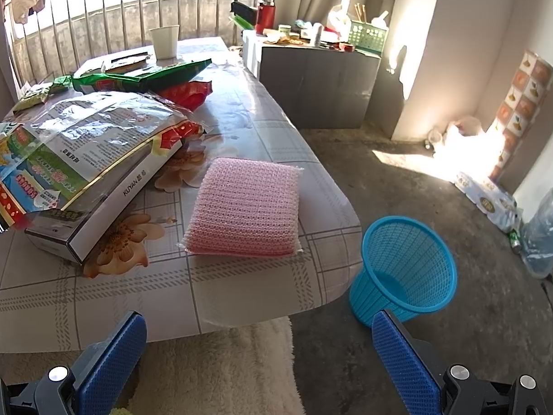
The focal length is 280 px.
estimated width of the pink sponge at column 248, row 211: 0.077 m.
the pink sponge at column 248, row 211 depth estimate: 0.201 m.
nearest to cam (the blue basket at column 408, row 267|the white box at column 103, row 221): The white box.
